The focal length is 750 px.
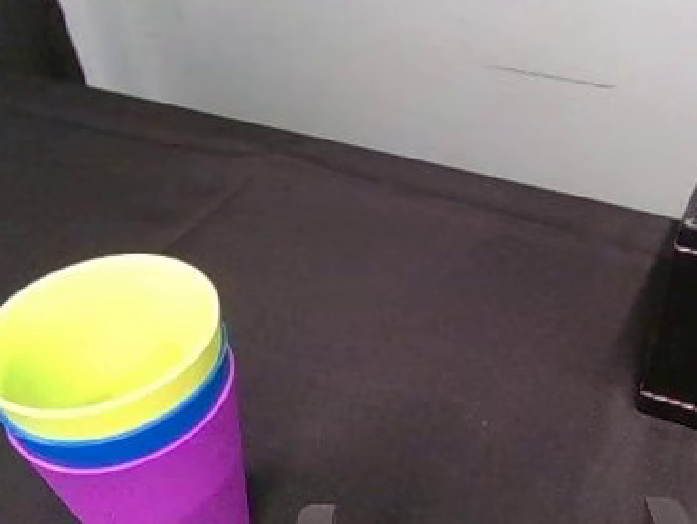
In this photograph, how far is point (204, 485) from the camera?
0.222 metres

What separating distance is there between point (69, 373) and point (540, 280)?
0.228 m

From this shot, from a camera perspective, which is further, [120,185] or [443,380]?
[120,185]

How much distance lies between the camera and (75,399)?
0.784ft

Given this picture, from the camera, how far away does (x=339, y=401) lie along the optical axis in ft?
1.050

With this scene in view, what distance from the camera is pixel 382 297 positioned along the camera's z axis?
0.373 meters

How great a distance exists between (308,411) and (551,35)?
0.473 m

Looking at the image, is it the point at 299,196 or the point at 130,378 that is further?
the point at 299,196

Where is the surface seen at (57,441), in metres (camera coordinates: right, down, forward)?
(-0.072, 0.045, 0.194)

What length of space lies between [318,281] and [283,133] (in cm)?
16.6

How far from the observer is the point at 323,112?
33.45 inches

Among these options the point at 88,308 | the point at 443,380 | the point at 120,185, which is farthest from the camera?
the point at 120,185

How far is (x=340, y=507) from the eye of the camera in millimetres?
276

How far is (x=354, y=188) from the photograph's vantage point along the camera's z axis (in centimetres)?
45.7

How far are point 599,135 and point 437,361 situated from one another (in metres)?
0.430

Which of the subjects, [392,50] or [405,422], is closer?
[405,422]

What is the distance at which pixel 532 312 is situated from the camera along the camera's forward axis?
35.4cm

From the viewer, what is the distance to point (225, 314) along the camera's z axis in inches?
14.69

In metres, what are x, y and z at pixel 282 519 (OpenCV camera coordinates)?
(-0.024, 0.095, 0.276)

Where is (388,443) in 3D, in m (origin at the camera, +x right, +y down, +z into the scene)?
(0.016, 0.073, 0.299)

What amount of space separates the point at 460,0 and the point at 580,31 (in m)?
0.116

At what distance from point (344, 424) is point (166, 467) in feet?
0.375

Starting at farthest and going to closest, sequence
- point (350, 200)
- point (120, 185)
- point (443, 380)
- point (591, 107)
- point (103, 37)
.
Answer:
1. point (103, 37)
2. point (591, 107)
3. point (120, 185)
4. point (350, 200)
5. point (443, 380)
